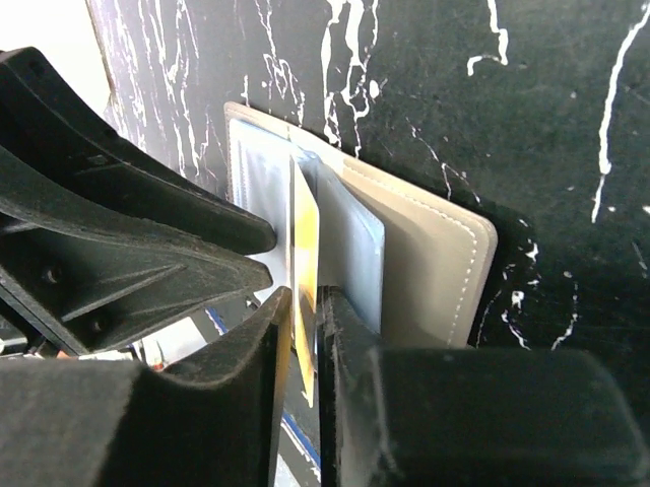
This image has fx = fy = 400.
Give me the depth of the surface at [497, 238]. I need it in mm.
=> 99 mm
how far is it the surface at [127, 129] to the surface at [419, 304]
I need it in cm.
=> 45.7 cm
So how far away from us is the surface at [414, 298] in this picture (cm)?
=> 12.4 cm
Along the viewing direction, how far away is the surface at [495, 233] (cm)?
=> 9.8 cm
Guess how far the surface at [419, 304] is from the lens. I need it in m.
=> 0.122 m
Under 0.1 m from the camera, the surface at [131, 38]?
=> No
